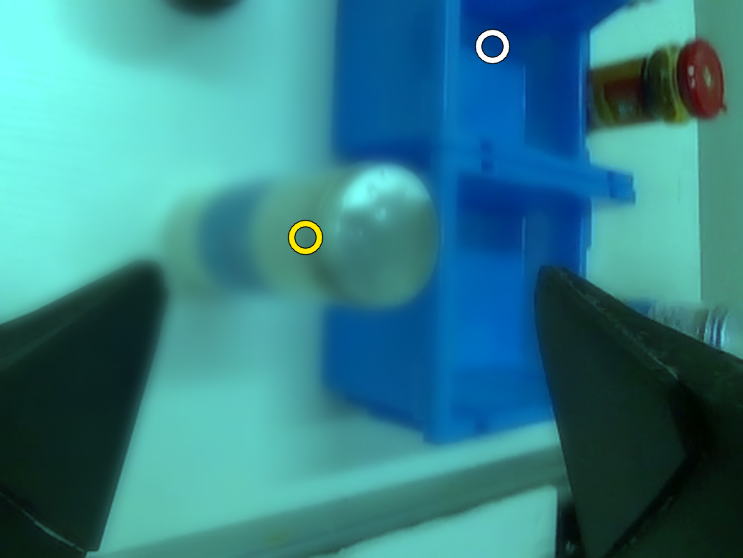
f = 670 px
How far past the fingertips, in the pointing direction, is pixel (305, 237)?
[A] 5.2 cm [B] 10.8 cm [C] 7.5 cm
C
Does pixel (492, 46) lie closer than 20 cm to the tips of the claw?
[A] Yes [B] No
B
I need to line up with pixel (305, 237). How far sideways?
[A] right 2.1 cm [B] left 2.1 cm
B
